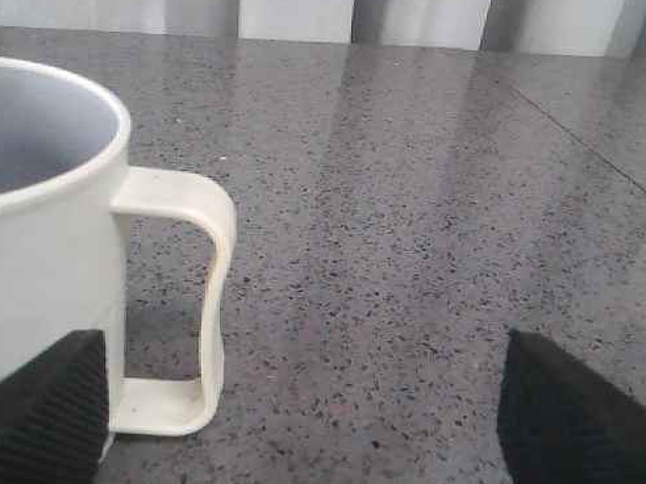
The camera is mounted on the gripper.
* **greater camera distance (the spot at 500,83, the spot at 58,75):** spot at 500,83
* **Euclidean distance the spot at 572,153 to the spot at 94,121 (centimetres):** 32.8
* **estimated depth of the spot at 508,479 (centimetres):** 19.9
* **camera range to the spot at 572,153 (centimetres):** 41.0
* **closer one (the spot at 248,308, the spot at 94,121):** spot at 94,121
